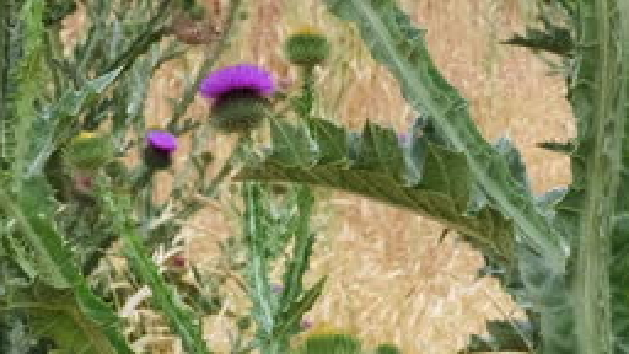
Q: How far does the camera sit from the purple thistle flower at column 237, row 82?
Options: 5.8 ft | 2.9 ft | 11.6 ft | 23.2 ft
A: 5.8 ft
